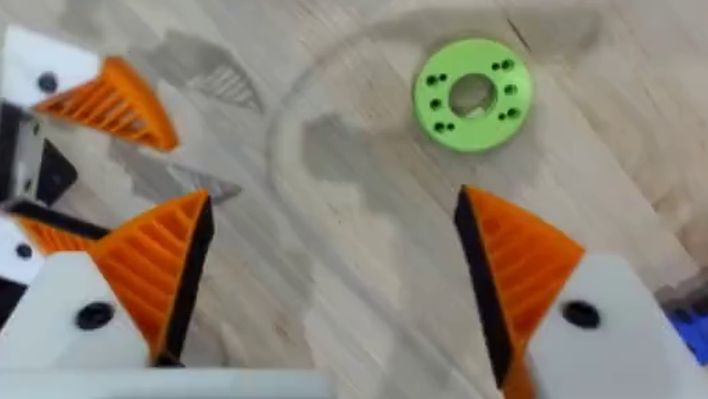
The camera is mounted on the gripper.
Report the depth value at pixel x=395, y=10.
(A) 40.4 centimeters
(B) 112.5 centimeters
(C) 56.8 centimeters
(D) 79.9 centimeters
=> (A)
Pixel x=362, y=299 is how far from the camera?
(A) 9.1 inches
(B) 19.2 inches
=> (B)
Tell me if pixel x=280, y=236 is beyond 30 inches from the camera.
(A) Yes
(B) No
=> (B)
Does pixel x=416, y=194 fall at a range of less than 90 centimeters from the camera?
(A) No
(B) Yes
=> (B)
